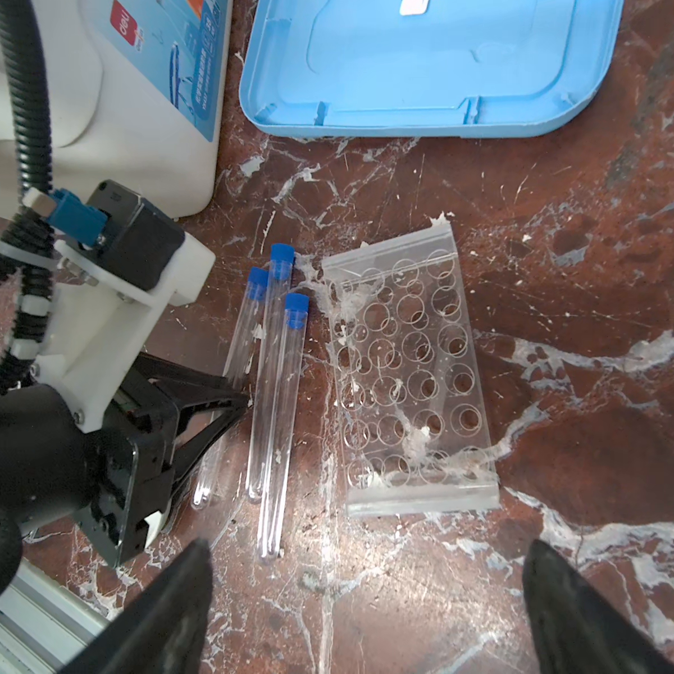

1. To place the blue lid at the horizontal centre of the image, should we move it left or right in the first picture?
left
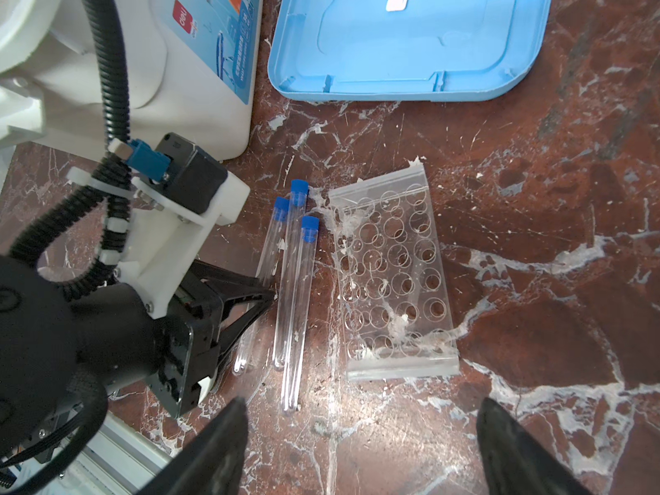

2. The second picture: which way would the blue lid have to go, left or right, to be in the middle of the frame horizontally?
left
